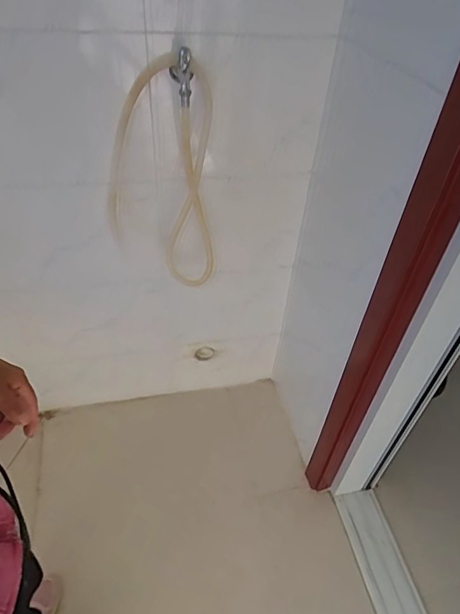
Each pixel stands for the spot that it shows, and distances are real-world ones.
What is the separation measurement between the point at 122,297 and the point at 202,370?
46.9cm

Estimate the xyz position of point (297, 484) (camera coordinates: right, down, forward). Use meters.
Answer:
(0.214, 0.564, 1.359)

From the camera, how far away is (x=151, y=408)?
156.6cm

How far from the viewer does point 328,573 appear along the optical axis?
1.196 meters

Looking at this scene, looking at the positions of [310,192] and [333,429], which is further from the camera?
[333,429]

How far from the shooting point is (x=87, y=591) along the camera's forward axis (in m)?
1.142

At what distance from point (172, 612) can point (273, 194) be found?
112.6 cm

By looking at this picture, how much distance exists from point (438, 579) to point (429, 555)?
7.0 cm

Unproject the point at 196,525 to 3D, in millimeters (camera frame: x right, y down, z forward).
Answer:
(-105, 673, 1312)

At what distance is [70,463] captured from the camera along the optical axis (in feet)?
4.581

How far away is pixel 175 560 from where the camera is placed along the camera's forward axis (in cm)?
123.9

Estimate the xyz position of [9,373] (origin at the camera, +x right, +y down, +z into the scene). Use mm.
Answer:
(-274, 82, 530)

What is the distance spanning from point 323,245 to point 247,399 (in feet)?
2.196

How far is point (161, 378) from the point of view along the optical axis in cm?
150.4

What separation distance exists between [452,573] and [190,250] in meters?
1.316

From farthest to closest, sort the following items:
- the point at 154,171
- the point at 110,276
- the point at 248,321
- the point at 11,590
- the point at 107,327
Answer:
the point at 248,321 > the point at 107,327 > the point at 110,276 > the point at 154,171 > the point at 11,590

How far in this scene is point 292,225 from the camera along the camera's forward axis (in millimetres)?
1144

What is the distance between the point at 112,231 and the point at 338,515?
3.446 feet

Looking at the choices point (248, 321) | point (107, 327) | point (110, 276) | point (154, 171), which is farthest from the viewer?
point (248, 321)

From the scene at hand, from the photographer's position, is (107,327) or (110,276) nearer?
(110,276)

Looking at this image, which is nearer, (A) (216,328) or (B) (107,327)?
(B) (107,327)

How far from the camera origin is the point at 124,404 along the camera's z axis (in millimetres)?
1574

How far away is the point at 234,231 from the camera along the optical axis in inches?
47.90
